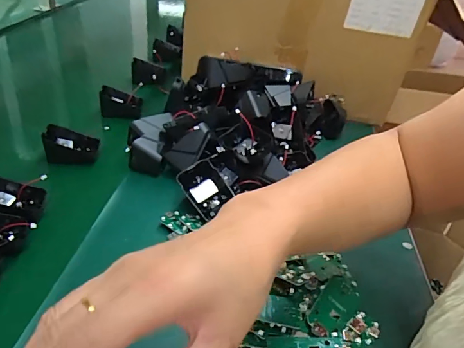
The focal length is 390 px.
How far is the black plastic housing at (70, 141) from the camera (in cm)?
50.9
